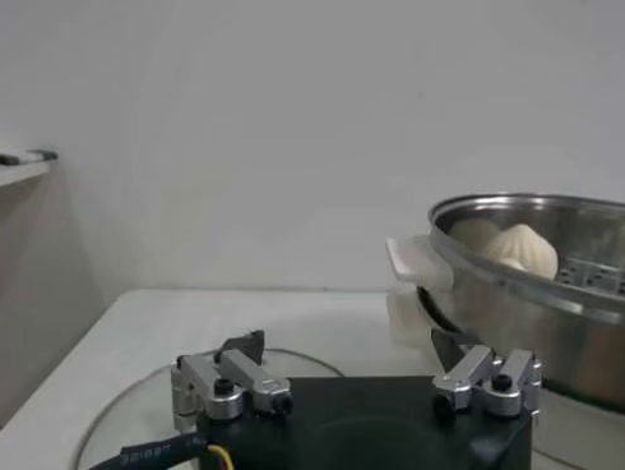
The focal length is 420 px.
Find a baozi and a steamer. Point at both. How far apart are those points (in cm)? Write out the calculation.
Baozi: at (522, 249), depth ≈ 42.6 cm
Steamer: at (579, 299), depth ≈ 24.6 cm
Gap across the image ≈ 5.7 cm
Depth gap = 42.6 - 24.6 = 18.0 cm
Straight-line distance = √(gap across the image² + depth gap²) = √(5.7² + 18.0²) = 18.9 cm
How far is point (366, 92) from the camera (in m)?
0.626
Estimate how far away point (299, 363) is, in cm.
52.4
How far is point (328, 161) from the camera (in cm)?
65.9
